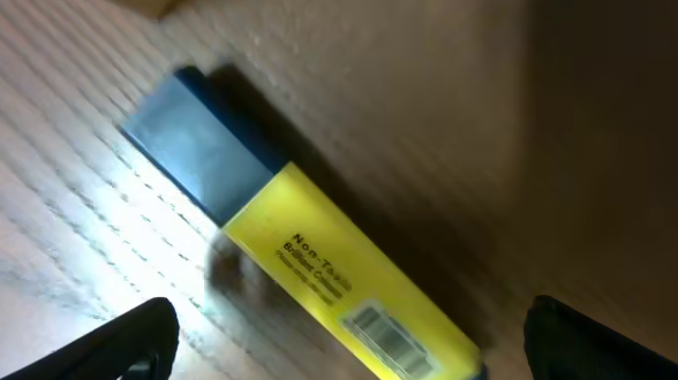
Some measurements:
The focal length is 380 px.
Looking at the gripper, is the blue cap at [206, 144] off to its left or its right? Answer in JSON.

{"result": "left"}

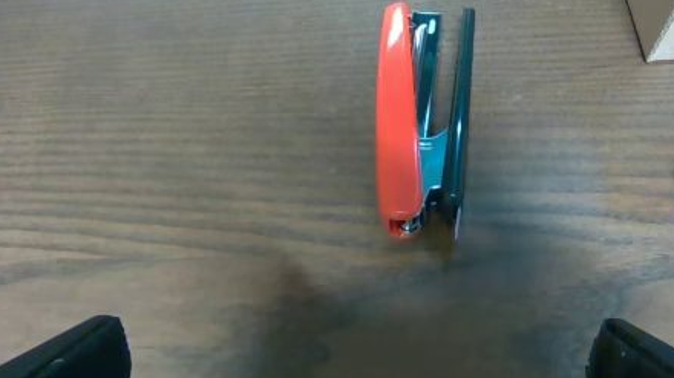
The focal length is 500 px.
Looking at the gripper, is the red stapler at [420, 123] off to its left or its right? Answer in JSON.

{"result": "right"}

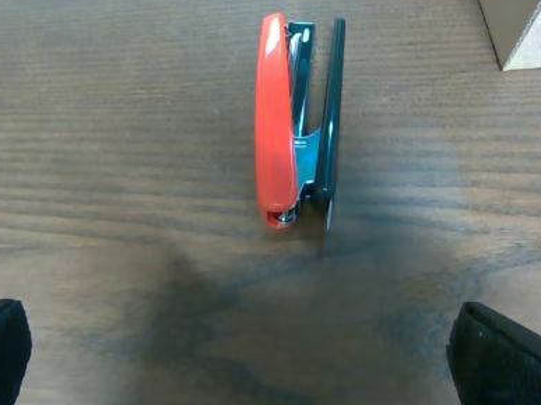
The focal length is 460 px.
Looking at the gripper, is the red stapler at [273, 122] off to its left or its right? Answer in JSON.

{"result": "right"}

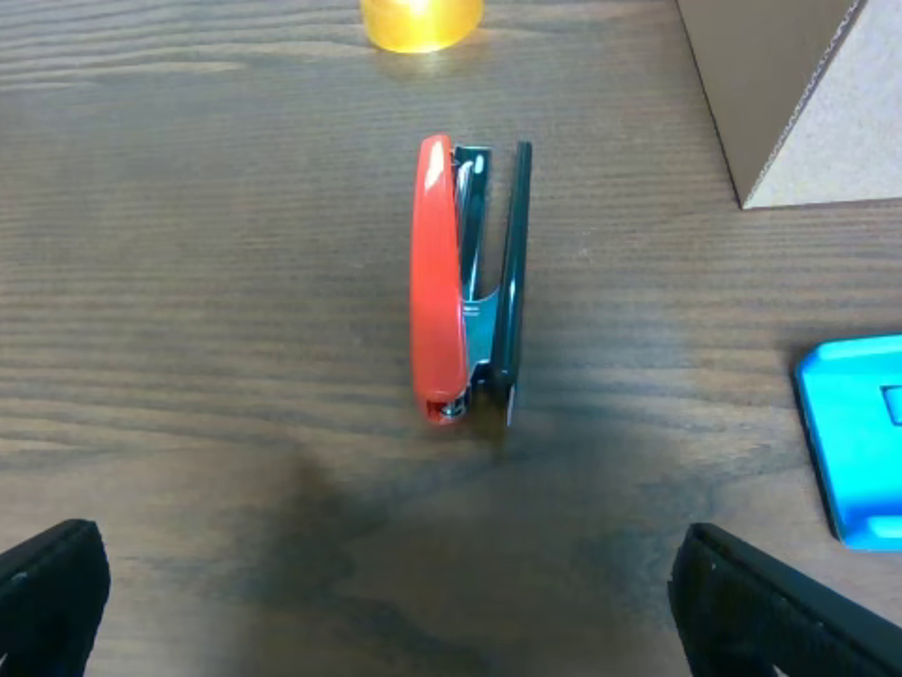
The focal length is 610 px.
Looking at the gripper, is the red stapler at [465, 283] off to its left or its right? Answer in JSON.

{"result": "right"}

